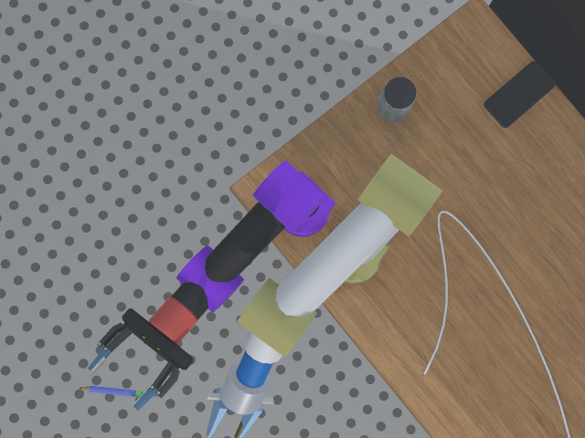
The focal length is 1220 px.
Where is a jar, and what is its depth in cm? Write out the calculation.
Location: (396, 99)
Endpoints: (382, 92), (411, 106)
Span in pixels = sqrt((411 - 382)^2 + (106 - 92)^2) = 32 px
True span: about 6.2 cm
Distance from the camera = focal length * true span / span in pixels = 1220 * 6.2 / 32 = 236.4 cm
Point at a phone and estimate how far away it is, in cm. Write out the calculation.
Location: (519, 94)
Endpoints: (493, 116), (545, 72)
Span in pixels = sqrt((545 - 493)^2 + (116 - 72)^2) = 68 px
True span: about 14.3 cm
Distance from the camera = focal length * true span / span in pixels = 1220 * 14.3 / 68 = 256.6 cm
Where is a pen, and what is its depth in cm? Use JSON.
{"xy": [112, 391], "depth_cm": 208.7}
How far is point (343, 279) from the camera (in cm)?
176.5
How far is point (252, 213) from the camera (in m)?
2.032
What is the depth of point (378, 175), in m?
1.689
